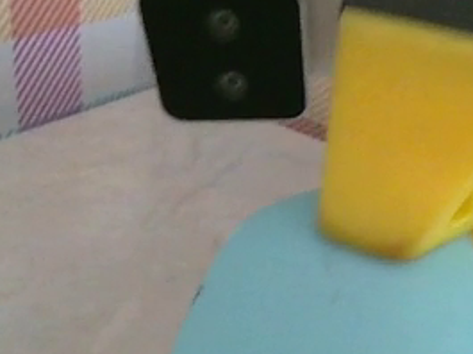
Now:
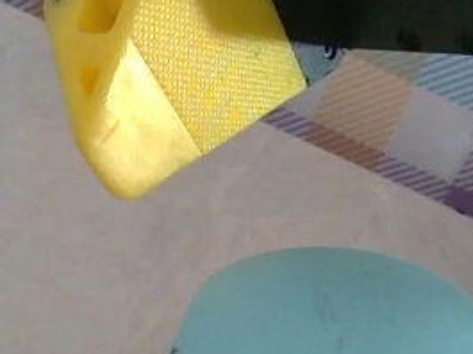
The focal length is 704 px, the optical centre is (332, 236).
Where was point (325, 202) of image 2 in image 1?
out of view
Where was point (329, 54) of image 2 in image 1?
moved
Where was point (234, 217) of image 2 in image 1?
hidden
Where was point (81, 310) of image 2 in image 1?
out of view
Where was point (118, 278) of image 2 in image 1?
out of view
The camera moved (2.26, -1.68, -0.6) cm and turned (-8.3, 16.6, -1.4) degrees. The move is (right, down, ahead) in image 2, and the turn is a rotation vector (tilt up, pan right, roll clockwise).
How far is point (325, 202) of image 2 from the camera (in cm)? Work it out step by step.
Match in image 1: out of view, so can't triangulate
Depth by eye ≈ 64.5 cm
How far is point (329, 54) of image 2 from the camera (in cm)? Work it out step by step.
Match in image 1: it moved, so can't triangulate
Depth by eye ≈ 17.1 cm
